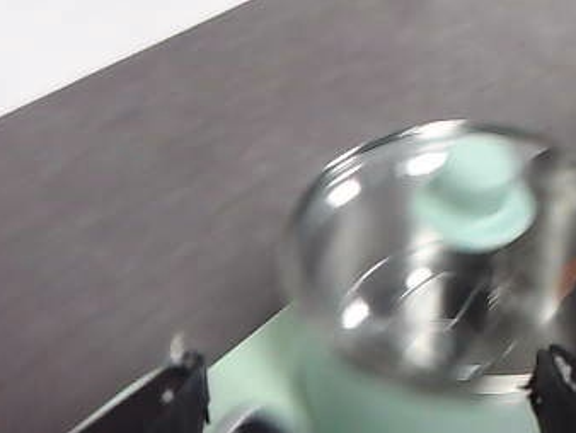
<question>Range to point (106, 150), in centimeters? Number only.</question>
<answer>63.9</answer>
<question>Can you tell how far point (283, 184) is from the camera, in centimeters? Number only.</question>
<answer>58.9</answer>
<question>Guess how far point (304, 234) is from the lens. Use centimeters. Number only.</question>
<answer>34.9</answer>
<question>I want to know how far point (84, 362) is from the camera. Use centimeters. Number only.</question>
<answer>48.1</answer>
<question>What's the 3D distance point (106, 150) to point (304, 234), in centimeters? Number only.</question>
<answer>33.3</answer>
